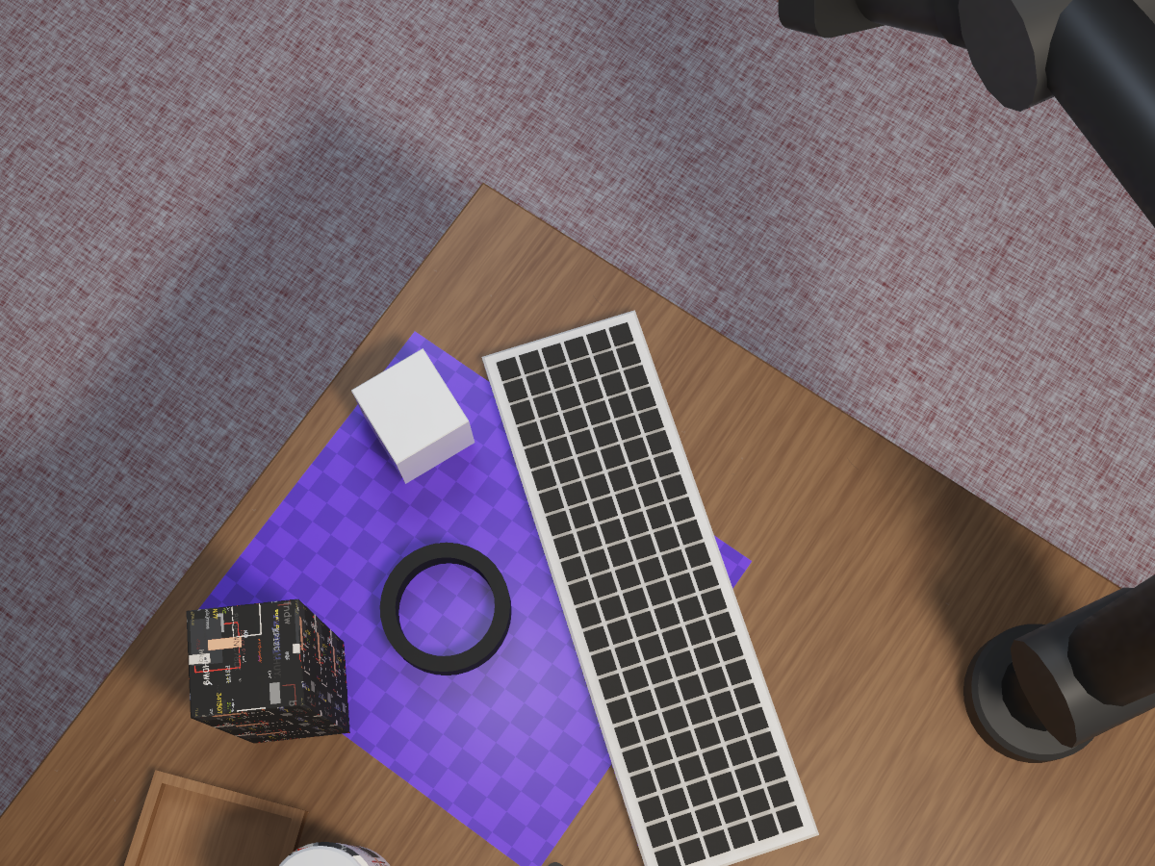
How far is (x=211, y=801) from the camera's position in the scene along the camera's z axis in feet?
3.93

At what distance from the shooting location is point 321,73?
2.06 m

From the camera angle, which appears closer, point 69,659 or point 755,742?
point 755,742

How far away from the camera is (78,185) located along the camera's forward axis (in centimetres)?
201.7

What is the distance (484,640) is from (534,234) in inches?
13.56

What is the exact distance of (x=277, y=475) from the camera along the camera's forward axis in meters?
1.27

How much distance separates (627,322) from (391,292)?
0.75m

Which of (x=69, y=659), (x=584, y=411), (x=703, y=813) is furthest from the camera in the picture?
(x=69, y=659)

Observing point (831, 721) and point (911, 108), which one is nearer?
point (831, 721)

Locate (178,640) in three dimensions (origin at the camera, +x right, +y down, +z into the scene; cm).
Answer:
(-31.0, 16.1, 123.4)

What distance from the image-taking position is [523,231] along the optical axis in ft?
4.34

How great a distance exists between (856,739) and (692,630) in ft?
0.49

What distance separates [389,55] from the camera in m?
2.06

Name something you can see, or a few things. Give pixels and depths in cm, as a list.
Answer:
- keyboard [648, 598]: 122.4 cm

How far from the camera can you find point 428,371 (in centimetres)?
122.4

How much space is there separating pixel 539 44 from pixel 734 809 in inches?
47.03

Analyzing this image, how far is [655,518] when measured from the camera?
1.24 meters

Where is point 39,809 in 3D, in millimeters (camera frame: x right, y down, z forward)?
(-406, 284, 1200)
